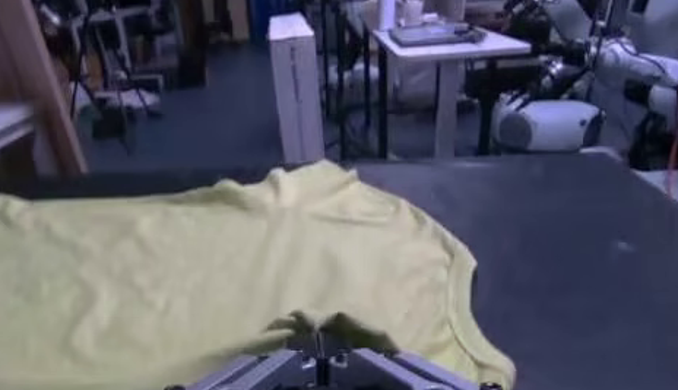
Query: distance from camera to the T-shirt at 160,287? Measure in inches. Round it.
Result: 16 inches
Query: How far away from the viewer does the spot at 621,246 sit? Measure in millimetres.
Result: 456 millimetres
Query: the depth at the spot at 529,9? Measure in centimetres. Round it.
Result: 248 centimetres
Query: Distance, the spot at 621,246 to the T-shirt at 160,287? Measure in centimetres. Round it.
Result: 42 centimetres
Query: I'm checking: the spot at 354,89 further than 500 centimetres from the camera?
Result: no
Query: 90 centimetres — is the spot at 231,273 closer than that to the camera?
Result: yes
